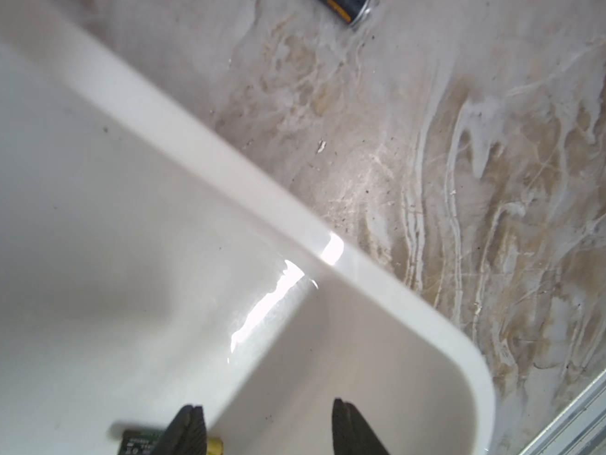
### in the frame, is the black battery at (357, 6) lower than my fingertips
no

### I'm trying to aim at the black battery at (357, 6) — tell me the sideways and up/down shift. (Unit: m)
0.026 to the right, 0.106 up

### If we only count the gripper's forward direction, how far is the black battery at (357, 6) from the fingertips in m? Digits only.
0.053

